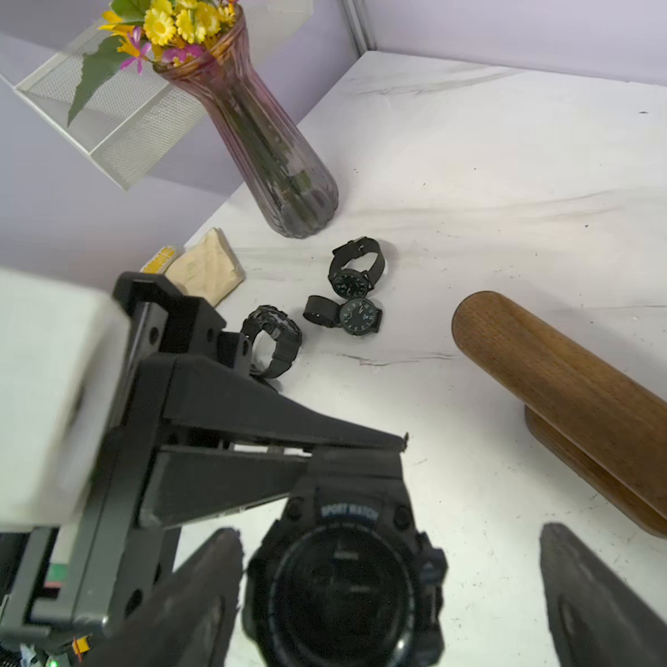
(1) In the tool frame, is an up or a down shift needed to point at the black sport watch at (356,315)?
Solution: In the gripper's own frame, the vertical direction toward the black sport watch at (356,315) is down.
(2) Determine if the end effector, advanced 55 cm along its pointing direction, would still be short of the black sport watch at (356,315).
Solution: No
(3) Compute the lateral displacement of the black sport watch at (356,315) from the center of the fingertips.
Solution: Roughly 3.4 cm to the left for the black sport watch at (356,315).
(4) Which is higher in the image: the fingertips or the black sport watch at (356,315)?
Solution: The black sport watch at (356,315) is higher in the image.
